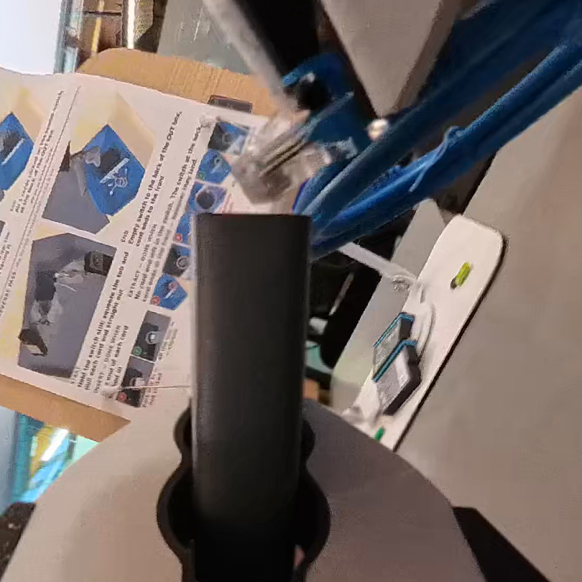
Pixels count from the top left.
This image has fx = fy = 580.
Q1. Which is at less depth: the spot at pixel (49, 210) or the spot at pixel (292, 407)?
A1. the spot at pixel (292, 407)

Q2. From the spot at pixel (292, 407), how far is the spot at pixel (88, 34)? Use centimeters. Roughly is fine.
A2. 480 centimetres

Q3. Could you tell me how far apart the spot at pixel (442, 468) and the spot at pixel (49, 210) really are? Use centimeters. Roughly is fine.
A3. 40 centimetres

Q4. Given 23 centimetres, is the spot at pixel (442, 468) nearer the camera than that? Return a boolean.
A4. false

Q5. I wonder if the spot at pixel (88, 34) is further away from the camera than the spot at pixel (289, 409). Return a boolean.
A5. true

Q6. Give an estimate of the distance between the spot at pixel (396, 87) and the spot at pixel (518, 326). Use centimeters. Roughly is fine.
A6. 30 centimetres

